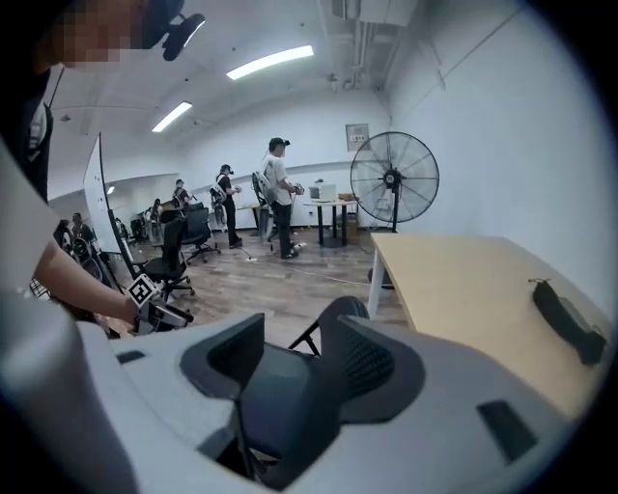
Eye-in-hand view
What's the depth of the spot at (362,286) in this frame?
Options: 6.92 m | 4.14 m | 1.48 m | 2.47 m

1.48 m

Report the depth value at the spot at (274,234).
Options: 1.75 m | 0.47 m | 3.37 m | 0.91 m

3.37 m

What's nearer the camera in this picture, the spot at (226,163) or the spot at (187,288)?
Options: the spot at (187,288) | the spot at (226,163)

the spot at (187,288)

The spot at (240,179) — depth?
Options: 0.55 m | 1.88 m | 1.02 m | 3.49 m

3.49 m

Range to the spot at (226,154)?
Options: 3.20 m | 1.92 m

3.20 m

Estimate, in the real 3D scene, the distance from the spot at (181,269) to the spot at (226,154).
Options: 0.71 m | 3.24 m | 1.52 m | 0.33 m

3.24 m

Please tell me the depth of the spot at (181,269) as seen from the camera.
Options: 3.09 m | 1.46 m

1.46 m

What's the distance between the spot at (274,234) and the spot at (240,179)?
Options: 1.12 m | 4.45 m | 1.77 m | 2.81 m

1.77 m

